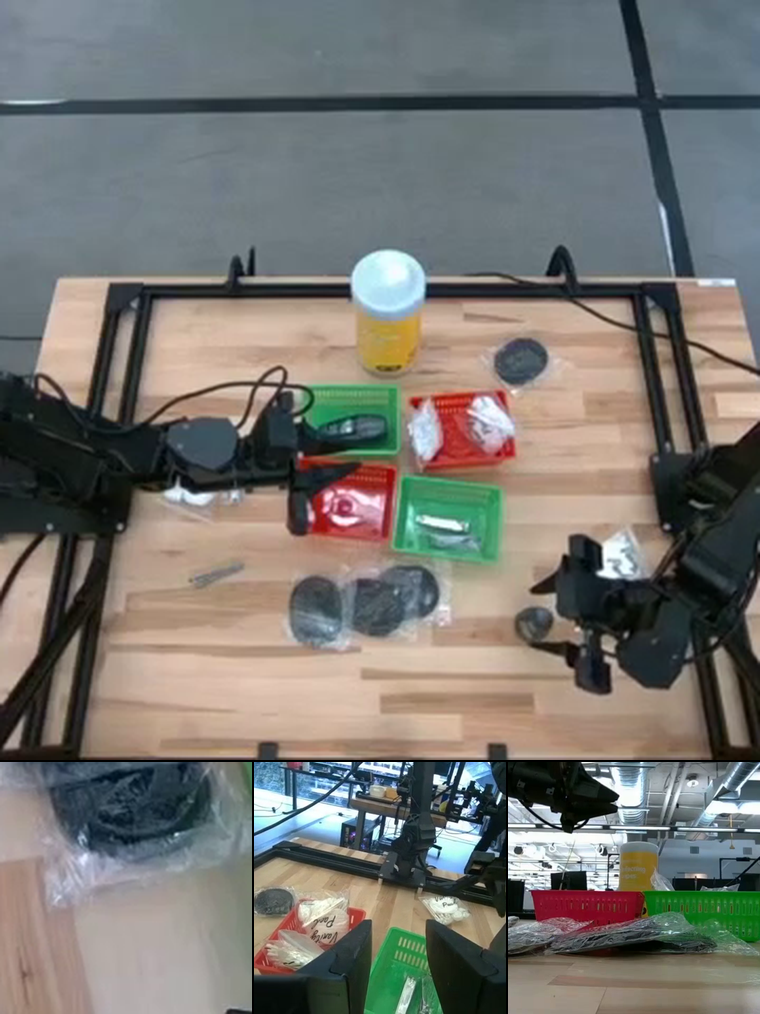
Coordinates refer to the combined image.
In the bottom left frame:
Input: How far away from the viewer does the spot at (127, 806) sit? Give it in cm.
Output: 26.9
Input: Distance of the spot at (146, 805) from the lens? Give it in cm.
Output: 26.9
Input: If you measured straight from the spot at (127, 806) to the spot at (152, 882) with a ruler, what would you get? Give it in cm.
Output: 4.0
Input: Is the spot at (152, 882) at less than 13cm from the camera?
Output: No
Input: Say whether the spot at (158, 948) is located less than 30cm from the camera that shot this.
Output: Yes
